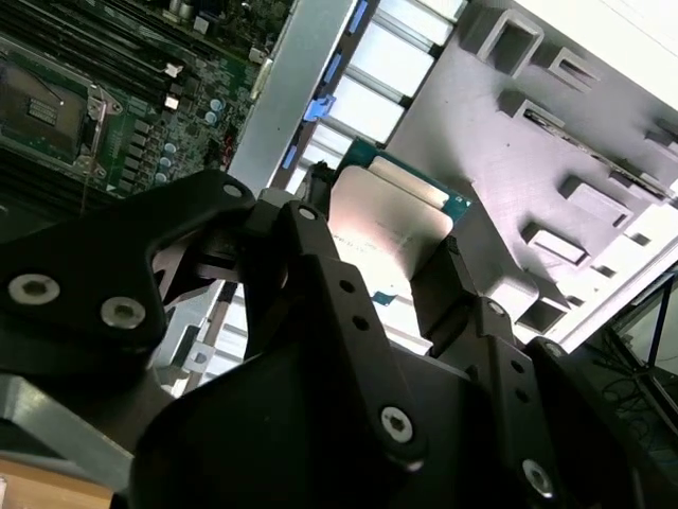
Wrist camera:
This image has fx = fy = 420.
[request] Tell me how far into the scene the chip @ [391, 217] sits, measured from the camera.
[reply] It's 0.144m away.
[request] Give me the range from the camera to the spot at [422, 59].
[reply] It's 0.293m away.
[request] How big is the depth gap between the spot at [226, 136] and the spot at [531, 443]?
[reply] It's 0.229m farther away.
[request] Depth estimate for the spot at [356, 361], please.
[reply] It's roughly 0.070m from the lens.
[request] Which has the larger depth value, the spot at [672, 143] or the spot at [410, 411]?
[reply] the spot at [672, 143]
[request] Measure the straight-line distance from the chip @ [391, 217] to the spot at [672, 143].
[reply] I get 0.269m.
